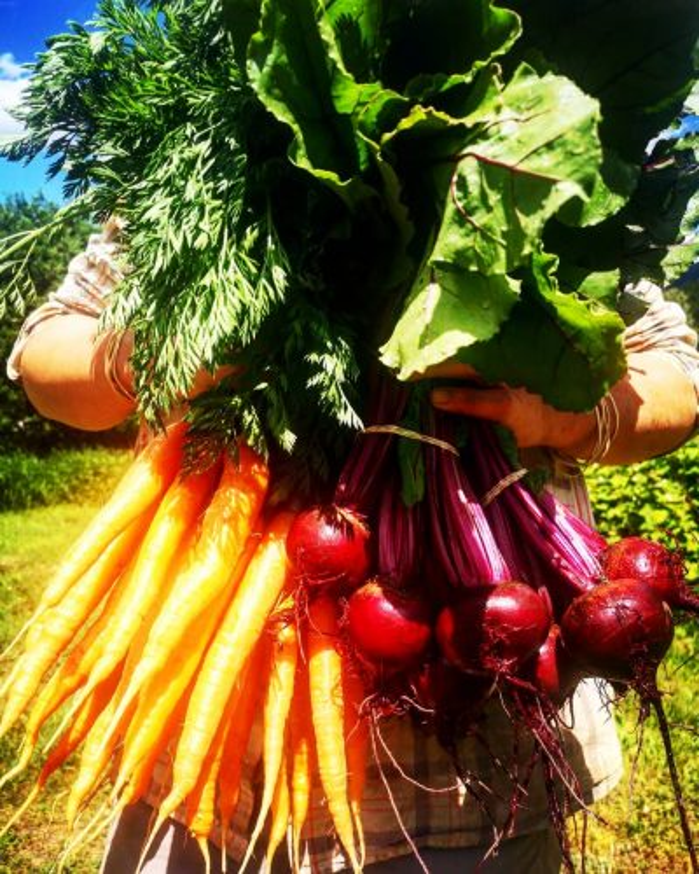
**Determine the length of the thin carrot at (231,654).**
19.9 centimeters.

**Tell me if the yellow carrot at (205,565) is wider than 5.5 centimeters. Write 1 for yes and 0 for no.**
0

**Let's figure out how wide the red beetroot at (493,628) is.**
6.3 centimeters.

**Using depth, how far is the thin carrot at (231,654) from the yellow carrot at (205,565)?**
5.7 centimeters.

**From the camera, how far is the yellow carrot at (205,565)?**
87.5 centimeters.

